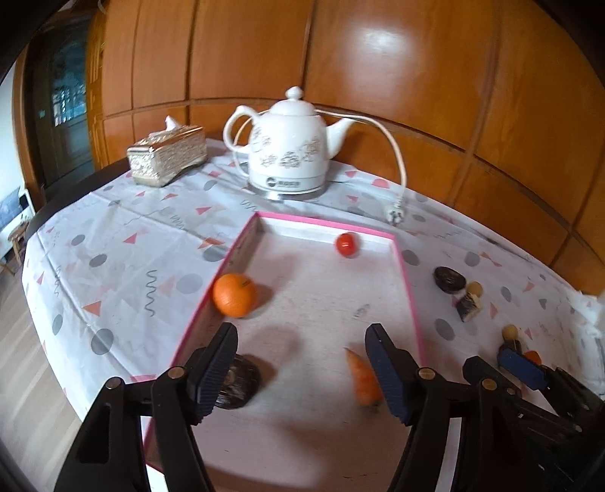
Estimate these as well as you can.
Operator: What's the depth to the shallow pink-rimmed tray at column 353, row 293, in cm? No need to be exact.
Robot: About 24 centimetres from the camera.
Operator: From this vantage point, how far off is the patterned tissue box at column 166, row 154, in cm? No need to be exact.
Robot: The depth is 38 centimetres.
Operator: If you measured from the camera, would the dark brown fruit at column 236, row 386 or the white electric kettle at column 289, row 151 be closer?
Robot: The dark brown fruit is closer to the camera.
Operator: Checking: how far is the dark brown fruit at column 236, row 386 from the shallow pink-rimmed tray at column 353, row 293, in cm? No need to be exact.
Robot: About 15 centimetres.
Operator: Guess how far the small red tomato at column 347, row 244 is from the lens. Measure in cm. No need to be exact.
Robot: It's roughly 27 centimetres from the lens.
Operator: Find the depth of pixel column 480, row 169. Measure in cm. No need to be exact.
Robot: 35 centimetres from the camera.
